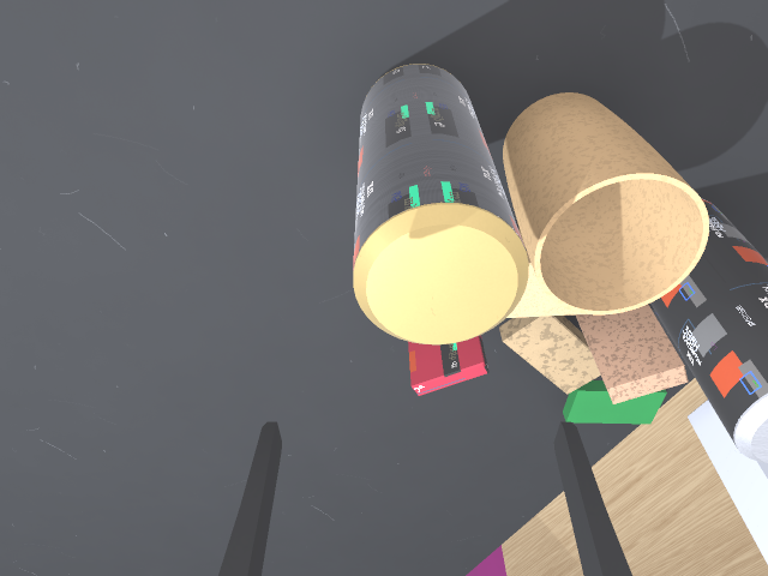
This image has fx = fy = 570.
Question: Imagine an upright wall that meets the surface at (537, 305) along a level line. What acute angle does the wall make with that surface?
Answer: 90°

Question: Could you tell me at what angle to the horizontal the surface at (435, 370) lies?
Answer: 90°

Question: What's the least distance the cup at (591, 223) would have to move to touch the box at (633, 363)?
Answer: 3 inches

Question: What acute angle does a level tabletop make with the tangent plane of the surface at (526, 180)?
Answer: 88°

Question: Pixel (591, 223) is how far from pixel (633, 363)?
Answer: 3 inches

